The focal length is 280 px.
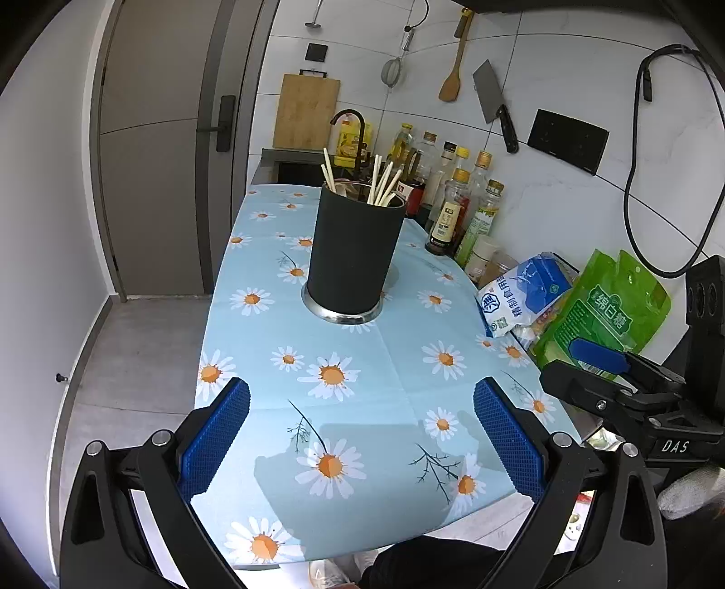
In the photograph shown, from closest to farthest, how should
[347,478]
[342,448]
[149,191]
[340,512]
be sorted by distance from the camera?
[340,512] < [347,478] < [342,448] < [149,191]

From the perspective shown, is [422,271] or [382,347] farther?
[422,271]

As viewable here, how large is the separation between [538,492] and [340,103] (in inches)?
54.97

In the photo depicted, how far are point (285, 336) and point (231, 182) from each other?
118.8 centimetres

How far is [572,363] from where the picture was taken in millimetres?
326

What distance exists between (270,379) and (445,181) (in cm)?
61.6

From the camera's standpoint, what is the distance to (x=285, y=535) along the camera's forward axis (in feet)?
0.52

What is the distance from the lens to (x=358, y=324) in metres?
0.38

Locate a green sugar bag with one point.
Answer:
(606, 313)

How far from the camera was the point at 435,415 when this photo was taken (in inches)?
11.31

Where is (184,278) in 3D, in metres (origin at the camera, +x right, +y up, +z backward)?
(-1.078, 0.145, -1.425)

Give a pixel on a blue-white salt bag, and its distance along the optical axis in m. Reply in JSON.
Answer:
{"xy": [520, 295], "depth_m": 0.425}

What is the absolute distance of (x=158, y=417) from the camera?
36.24 inches

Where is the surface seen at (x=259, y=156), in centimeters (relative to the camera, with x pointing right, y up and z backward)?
(-49.3, 69.0, -112.1)

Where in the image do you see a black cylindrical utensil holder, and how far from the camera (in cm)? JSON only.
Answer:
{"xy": [355, 258], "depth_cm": 32.3}

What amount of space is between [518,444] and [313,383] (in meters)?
0.24

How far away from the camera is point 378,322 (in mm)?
390

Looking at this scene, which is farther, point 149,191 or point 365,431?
point 149,191

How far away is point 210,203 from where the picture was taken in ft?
3.95

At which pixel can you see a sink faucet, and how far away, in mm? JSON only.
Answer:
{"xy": [361, 136], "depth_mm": 1043}

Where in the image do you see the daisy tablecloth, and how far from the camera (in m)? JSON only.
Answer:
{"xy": [362, 385], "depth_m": 0.301}

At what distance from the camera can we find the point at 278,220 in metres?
0.59
